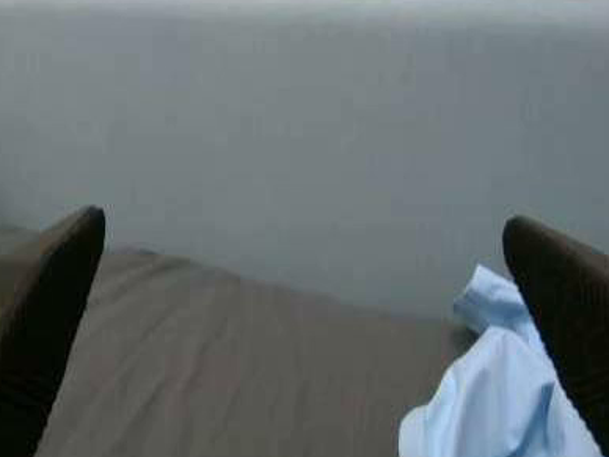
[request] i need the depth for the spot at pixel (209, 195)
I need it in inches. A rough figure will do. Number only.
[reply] 32
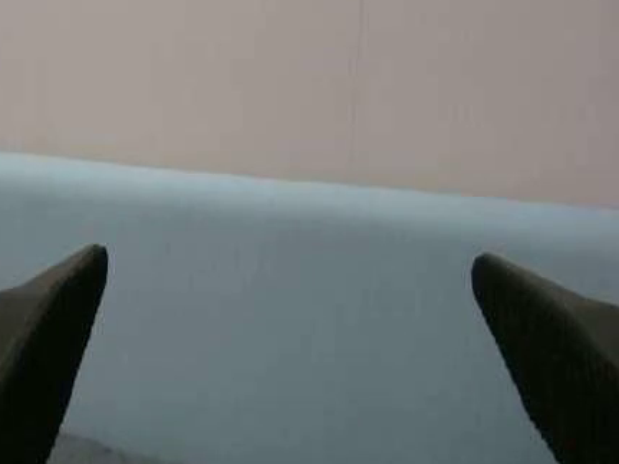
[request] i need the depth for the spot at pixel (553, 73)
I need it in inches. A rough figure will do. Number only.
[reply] 32
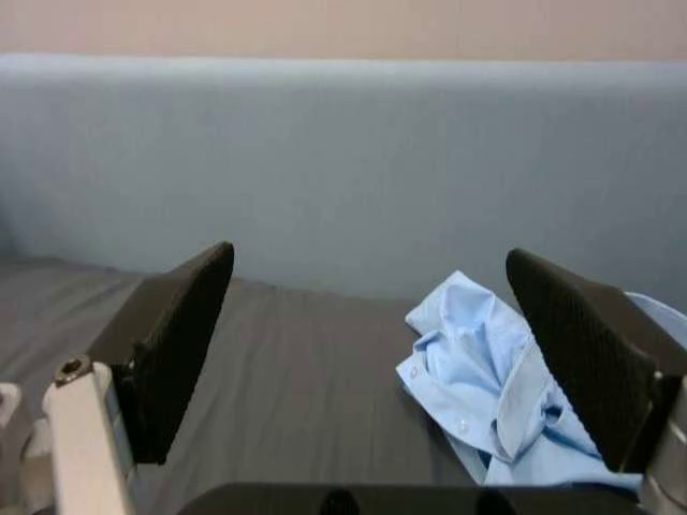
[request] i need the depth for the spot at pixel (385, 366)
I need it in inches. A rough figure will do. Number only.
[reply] 20
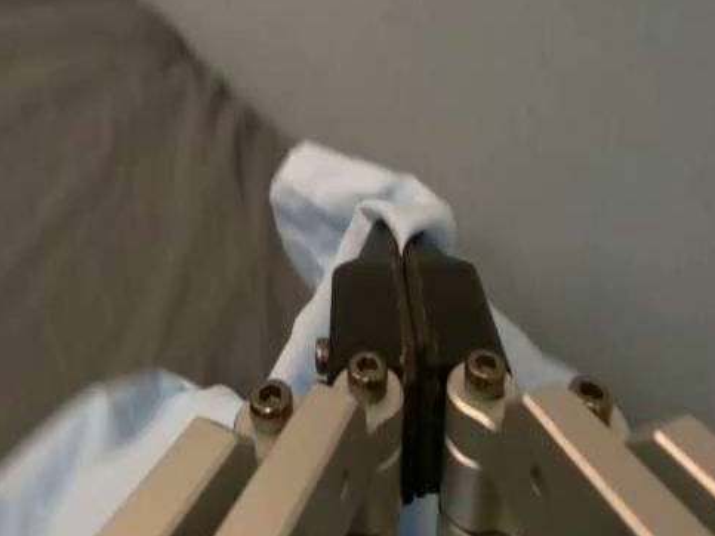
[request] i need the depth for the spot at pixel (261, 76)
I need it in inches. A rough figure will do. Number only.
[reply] 17
